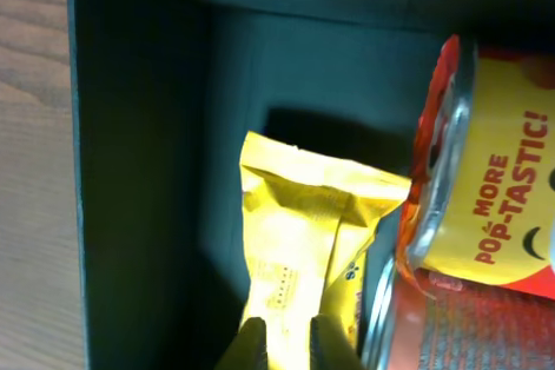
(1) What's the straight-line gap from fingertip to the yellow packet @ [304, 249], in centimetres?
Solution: I estimate 5.0 cm.
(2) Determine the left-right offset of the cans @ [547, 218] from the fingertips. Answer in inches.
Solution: I'd say 2.3 in to the right.
